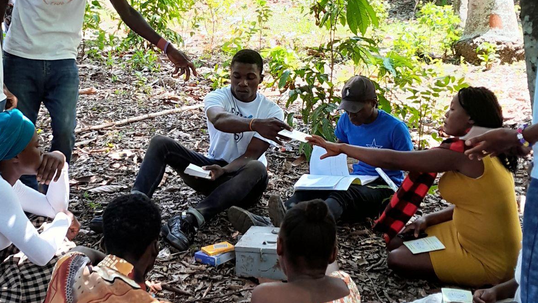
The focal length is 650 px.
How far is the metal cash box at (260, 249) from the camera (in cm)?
360.7
